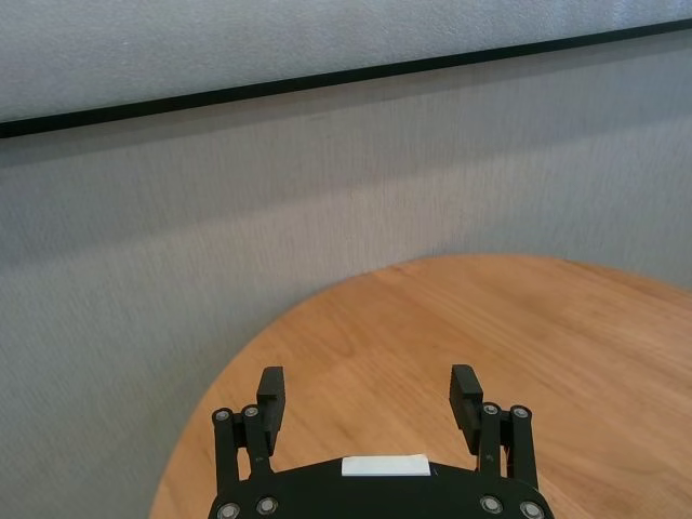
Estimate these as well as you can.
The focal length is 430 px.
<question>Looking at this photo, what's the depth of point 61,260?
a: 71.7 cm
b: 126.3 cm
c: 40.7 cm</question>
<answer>c: 40.7 cm</answer>
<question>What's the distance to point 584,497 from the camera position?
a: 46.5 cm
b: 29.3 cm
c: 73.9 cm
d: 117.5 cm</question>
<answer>b: 29.3 cm</answer>
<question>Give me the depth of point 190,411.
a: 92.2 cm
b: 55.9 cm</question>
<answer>b: 55.9 cm</answer>
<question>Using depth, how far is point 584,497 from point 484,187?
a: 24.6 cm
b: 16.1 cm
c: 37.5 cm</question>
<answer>c: 37.5 cm</answer>
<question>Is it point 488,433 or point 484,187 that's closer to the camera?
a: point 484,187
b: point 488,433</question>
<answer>b: point 488,433</answer>
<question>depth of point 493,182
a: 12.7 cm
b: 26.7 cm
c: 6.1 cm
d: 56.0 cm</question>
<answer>d: 56.0 cm</answer>
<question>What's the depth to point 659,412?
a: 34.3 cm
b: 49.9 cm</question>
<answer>a: 34.3 cm</answer>
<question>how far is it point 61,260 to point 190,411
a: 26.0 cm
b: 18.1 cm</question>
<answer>a: 26.0 cm</answer>
